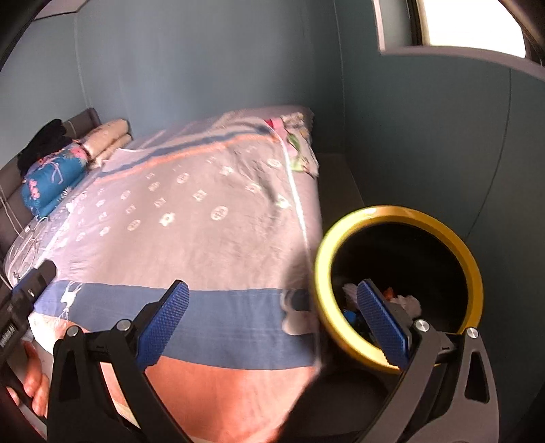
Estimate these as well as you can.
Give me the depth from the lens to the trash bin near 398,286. 390 mm.
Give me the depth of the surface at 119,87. 1357 mm.
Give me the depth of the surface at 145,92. 1436 mm.
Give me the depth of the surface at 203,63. 1283 mm.
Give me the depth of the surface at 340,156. 1686 mm.
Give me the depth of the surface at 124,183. 747 mm.
